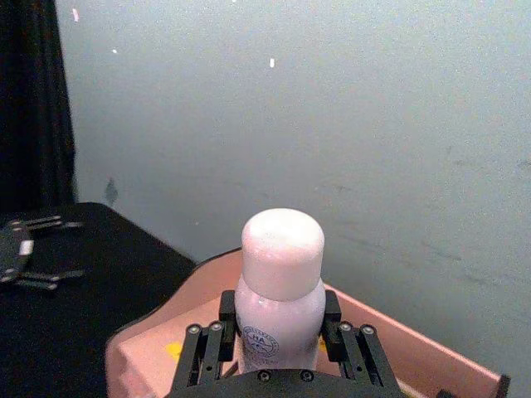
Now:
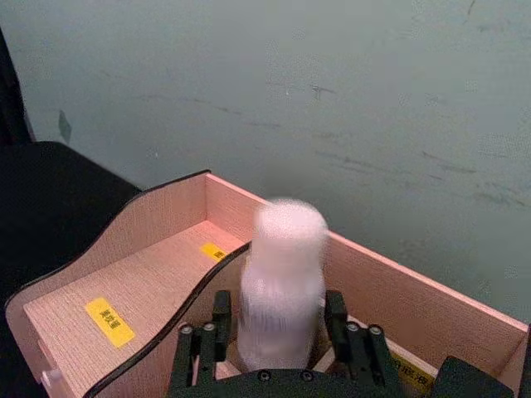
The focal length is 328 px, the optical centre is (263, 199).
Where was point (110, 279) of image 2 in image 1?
[180, 327]
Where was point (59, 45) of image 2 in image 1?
[122, 128]
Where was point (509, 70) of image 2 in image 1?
[477, 192]
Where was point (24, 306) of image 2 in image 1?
[120, 344]
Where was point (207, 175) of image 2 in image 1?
hidden
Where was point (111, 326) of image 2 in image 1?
hidden
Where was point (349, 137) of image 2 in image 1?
[365, 225]
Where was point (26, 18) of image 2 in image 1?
[96, 106]
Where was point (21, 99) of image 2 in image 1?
[74, 164]
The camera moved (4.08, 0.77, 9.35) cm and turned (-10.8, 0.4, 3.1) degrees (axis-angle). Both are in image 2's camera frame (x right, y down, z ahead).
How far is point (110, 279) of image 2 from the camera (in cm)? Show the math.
Match in image 1: (180, 327)
Lens distortion: small
With the camera's turn undone = (180, 327) rotated by (10.8, -0.4, -3.1) degrees = (187, 264)
Parallax in x = 187 - 110 = 77 px
Pixels from centre = 187 - 263 = -76 px
Depth = (focal length · move right - pixels from centre · move ahead) / parallax = (328 · 4.08 - (-76) · 9.35) / 77 = (1338.24 - (-710.6)) / 77 = 2048.84 / 77 = 26.6 cm
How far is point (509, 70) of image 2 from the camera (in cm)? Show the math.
Match in image 1: (477, 192)
Lens distortion: small
With the camera's turn undone = (477, 192) rotated by (10.8, -0.4, -3.1) degrees = (477, 117)
Parallax in y = 117 - 70 = 47 px
Pixels from centre = 117 - 199 = -82 px
Depth = (focal length · move down - pixels from centre · move ahead) / parallax = (328 · 0.77 - (-82) · 9.35) / 47 = (252.56 - (-766.7)) / 47 = 1019.26 / 47 = 21.7 cm
